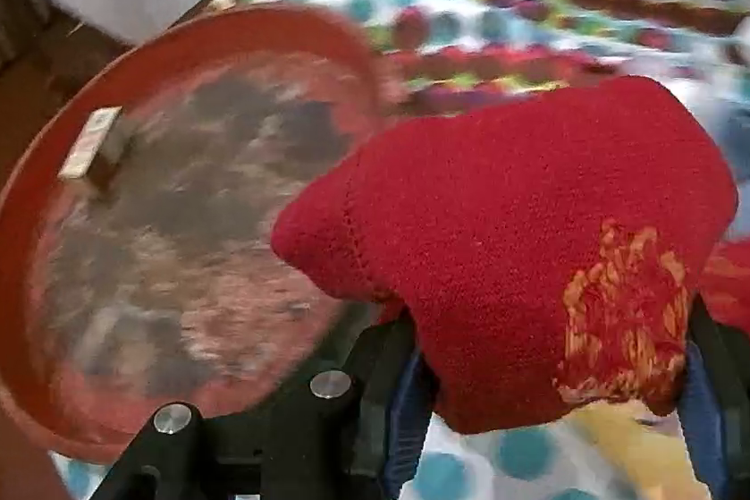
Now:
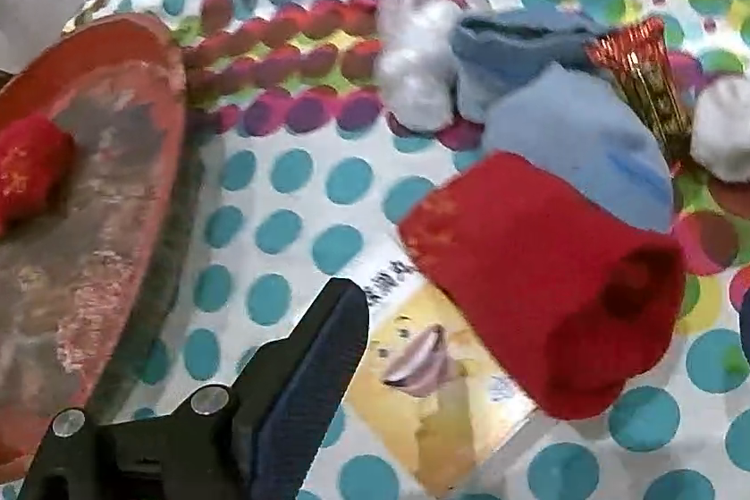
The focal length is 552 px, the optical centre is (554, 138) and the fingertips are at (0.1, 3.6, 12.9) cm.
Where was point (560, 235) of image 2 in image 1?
out of view
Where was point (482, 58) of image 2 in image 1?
[742, 144]
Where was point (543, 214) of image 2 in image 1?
out of view
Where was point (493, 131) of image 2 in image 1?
[744, 209]
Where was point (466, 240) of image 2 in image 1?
out of view
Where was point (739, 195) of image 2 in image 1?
out of view
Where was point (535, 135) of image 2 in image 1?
out of view
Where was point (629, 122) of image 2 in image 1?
out of view
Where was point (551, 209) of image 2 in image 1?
out of view
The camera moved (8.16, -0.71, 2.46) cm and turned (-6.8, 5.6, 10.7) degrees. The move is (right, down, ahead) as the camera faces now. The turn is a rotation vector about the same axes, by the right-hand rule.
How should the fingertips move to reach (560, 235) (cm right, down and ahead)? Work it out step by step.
In image 1: out of view, so can't triangulate
Estimated depth: about 13.7 cm
Right of the camera = (x - centre x) * depth / focal length = (560 - 554) * 13.7 / 552 = 0.1 cm
Down from the camera = (y - centre y) * depth / focal length = (235 - 138) * 13.7 / 552 = 2.4 cm
From the fingertips = (right, down, depth) - fingertips = (0.1, 2.4, 13.7) - (0.1, 3.6, 12.9) = (0.0, -1.2, 0.8) cm
Between the fingers? maybe
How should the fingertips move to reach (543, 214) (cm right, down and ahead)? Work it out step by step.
In image 1: out of view, so can't triangulate
Estimated depth: about 14.3 cm
Right of the camera = (x - centre x) * depth / focal length = (543 - 554) * 14.3 / 552 = -0.3 cm
Down from the camera = (y - centre y) * depth / focal length = (214 - 138) * 14.3 / 552 = 2.0 cm
From the fingertips = (right, down, depth) - fingertips = (-0.3, 2.0, 14.3) - (0.1, 3.6, 12.9) = (-0.4, -1.6, 1.4) cm
Between the fingers? no
